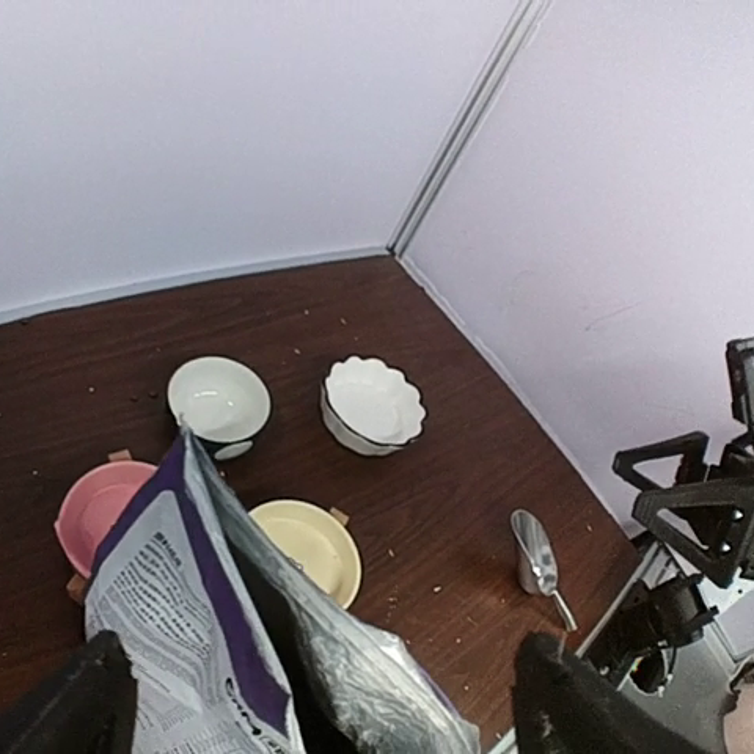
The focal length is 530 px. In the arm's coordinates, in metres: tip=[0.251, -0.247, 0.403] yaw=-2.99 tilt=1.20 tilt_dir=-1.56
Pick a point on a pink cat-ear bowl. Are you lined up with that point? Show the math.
Pink cat-ear bowl: at (93, 503)
Spot straight below the gripper: (167, 751)
Offset right in the image ~ -0.102 m
Offset up in the image ~ 0.209 m
Image right, in the arm's axes = (cos(yaw), sin(yaw)) = (cos(-2.99), sin(-2.99)) = (-0.989, -0.151)
Image up, in the arm's axes = (-sin(yaw), cos(yaw)) = (0.151, -0.989)
Move = offset right * image right + offset up * image up = -0.102 * (-0.989, -0.151) + 0.209 * (0.151, -0.989) = (0.132, -0.191) m
Target = tip + move = (0.251, -0.247) + (0.132, -0.191) = (0.383, -0.438) m
Length of the move = sqrt(0.132**2 + (-0.191)**2) = 0.232 m
Lined up (within 0.02 m)? 0.232 >= 0.02, so no
